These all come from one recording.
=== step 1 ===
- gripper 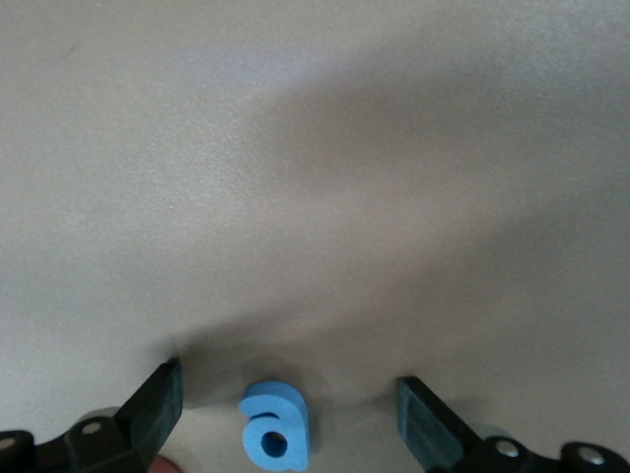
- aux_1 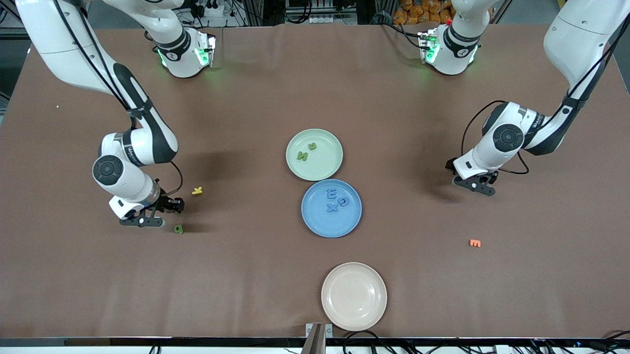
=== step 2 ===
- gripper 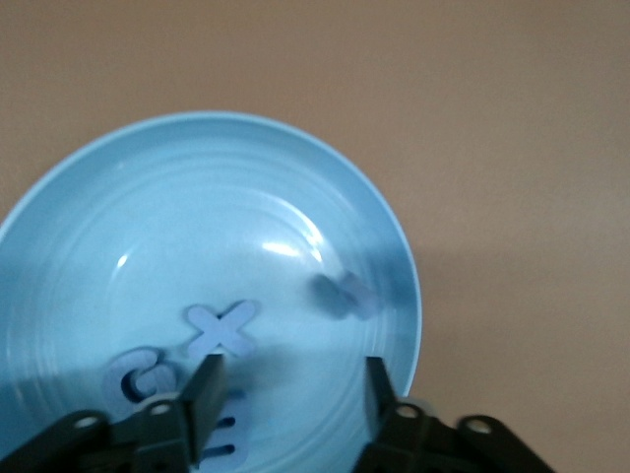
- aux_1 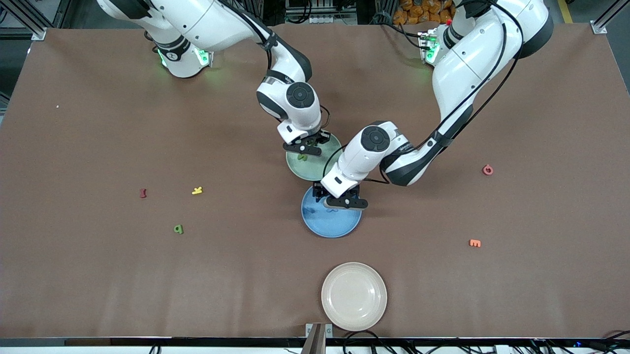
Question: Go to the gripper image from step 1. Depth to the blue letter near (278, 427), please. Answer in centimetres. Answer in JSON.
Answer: {"answer_cm": 13.7}

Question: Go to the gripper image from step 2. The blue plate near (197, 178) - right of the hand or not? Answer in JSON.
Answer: {"answer": false}

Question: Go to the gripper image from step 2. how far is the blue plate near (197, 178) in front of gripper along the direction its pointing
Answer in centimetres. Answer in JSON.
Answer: {"answer_cm": 2.8}

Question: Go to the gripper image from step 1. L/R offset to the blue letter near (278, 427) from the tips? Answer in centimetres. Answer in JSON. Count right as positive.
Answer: {"right_cm": -0.4}

